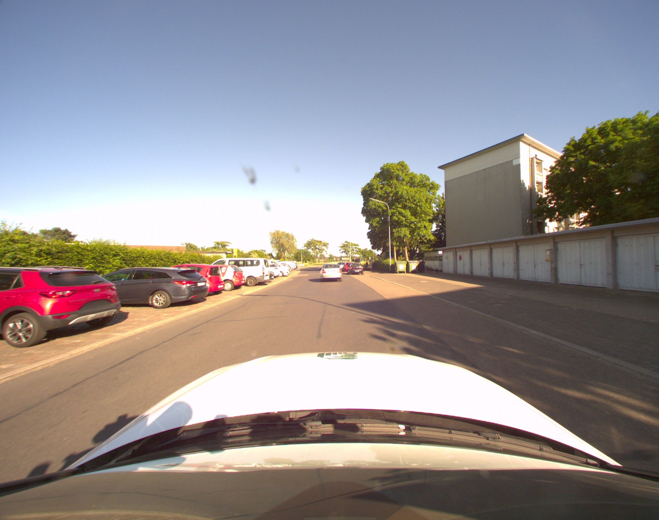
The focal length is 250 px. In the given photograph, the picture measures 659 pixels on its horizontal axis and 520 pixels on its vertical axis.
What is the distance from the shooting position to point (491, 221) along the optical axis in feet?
110

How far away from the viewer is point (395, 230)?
30412 millimetres

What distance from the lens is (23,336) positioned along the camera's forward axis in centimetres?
485

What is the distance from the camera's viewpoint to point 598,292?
1011 cm

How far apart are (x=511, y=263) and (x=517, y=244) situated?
4.88 feet

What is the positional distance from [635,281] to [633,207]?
11862mm

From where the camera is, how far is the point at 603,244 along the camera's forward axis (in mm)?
11321

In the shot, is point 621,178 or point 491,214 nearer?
point 621,178

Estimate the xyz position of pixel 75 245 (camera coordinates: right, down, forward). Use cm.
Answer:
(-1200, -61, 1146)

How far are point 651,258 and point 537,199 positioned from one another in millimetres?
26919

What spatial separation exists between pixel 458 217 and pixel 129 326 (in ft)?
133

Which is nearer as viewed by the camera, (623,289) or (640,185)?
(623,289)

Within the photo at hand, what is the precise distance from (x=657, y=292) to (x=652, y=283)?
35 cm

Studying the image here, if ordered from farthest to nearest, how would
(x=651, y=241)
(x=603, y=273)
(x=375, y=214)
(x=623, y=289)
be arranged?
(x=375, y=214), (x=603, y=273), (x=623, y=289), (x=651, y=241)

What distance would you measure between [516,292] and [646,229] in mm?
5203

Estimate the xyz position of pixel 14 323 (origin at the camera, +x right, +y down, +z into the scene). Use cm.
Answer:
(-612, 123, 472)

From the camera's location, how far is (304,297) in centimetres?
1078

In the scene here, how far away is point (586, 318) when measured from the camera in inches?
240

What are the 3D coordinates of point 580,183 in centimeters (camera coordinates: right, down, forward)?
(2312, -692, 2313)

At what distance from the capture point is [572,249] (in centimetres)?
1283

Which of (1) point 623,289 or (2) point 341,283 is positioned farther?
(2) point 341,283

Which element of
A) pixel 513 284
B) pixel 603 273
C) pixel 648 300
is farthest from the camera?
pixel 513 284

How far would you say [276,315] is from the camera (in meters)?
7.10
